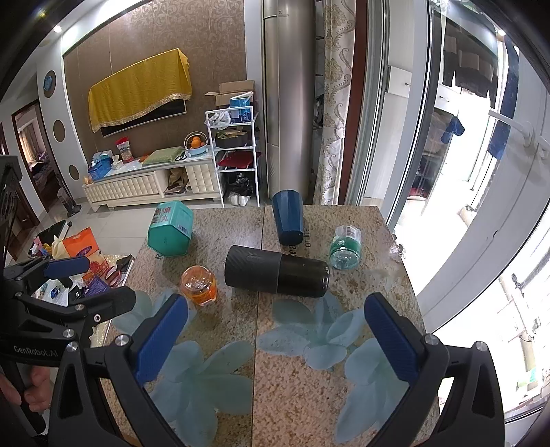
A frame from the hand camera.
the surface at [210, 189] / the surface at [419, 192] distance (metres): 1.92
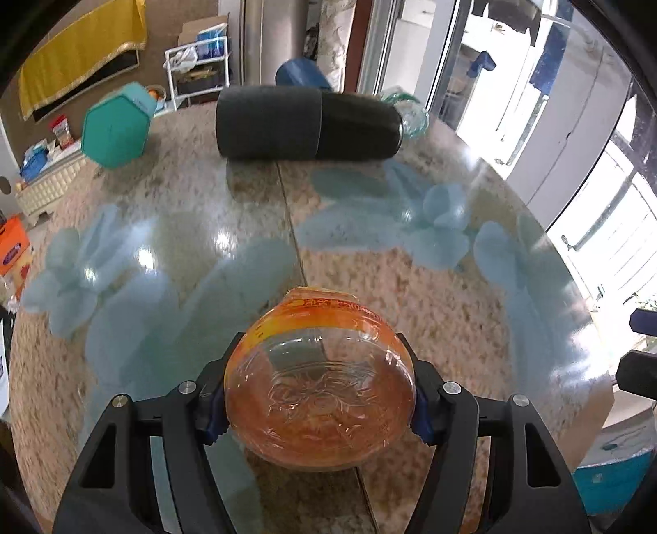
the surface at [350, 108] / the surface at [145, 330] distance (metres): 0.24
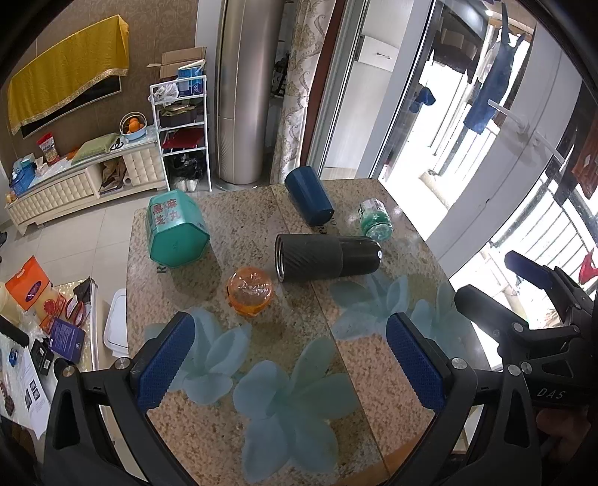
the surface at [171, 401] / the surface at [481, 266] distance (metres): 2.36
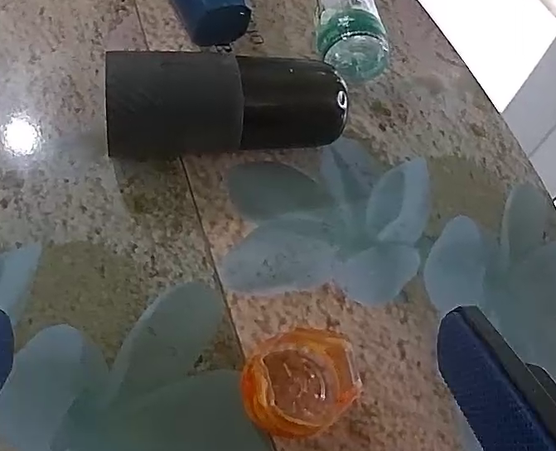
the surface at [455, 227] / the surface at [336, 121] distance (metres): 0.14
